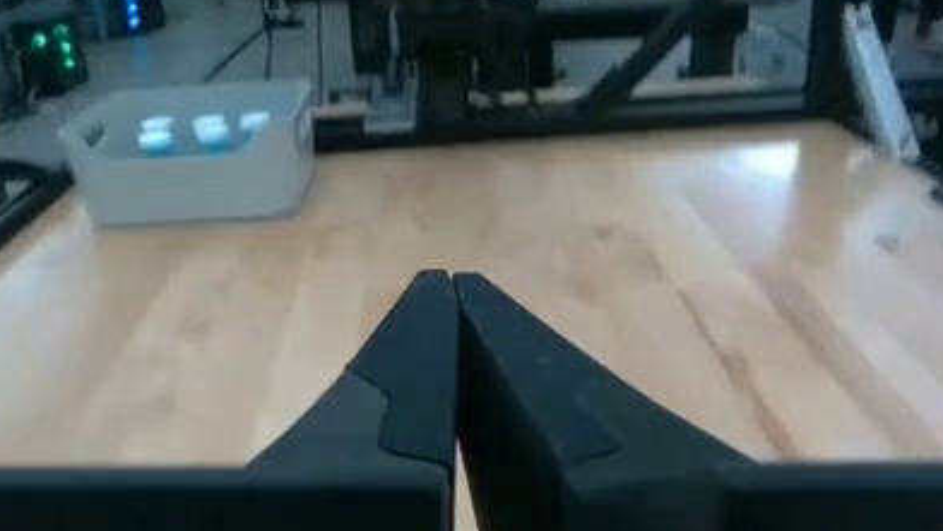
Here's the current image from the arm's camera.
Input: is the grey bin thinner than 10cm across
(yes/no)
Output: no
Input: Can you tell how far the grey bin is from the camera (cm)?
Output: Approximately 61.2cm.
